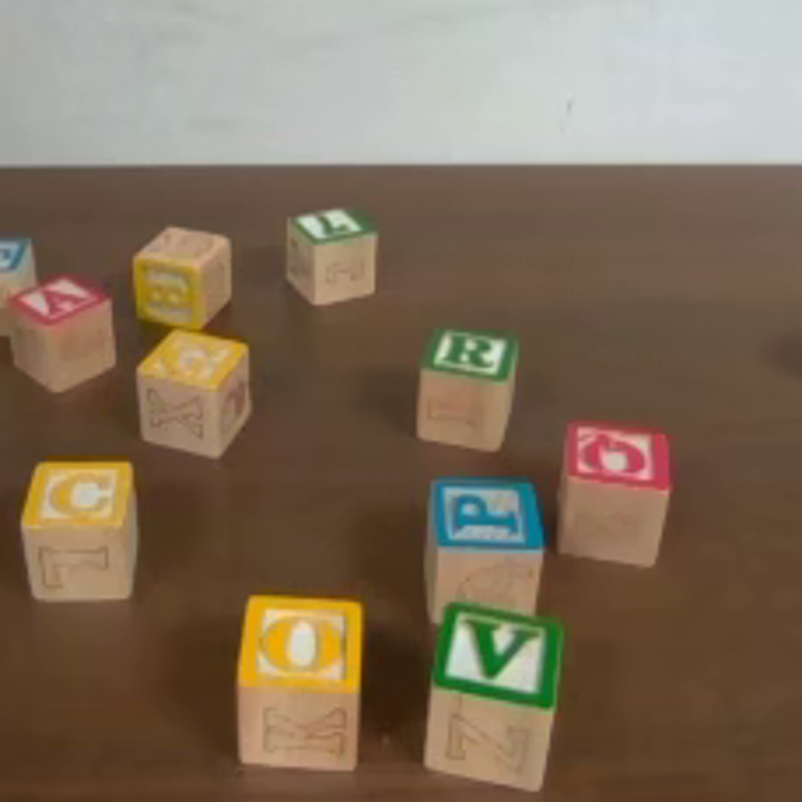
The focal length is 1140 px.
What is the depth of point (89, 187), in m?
0.607
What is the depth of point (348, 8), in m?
0.584
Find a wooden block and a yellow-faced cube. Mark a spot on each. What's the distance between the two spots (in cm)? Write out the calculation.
Wooden block: pixel (499, 653), depth ~ 28.4 cm
Yellow-faced cube: pixel (194, 397), depth ~ 39.1 cm
Offset in the image plane ~ 10.0 cm
Depth offset = 39.1 - 28.4 = 10.7 cm
Straight-line distance = sqrt(offset in the image plane**2 + depth offset**2) = sqrt(10.0**2 + 10.7**2) = 14.6 cm
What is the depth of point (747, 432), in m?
0.414
